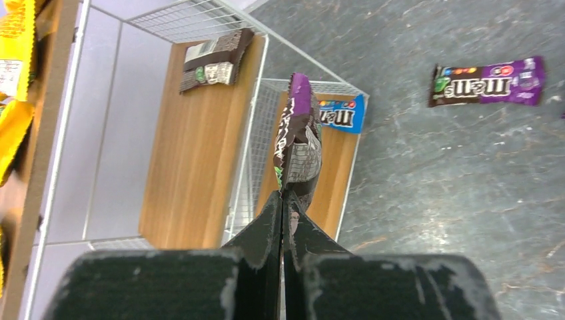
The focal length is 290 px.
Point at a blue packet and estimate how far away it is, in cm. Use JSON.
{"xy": [342, 113], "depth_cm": 47.1}
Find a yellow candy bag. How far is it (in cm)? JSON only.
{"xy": [18, 21], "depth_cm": 18.4}
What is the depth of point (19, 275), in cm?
18.3
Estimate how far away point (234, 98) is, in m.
0.31
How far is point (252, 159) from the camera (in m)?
0.64
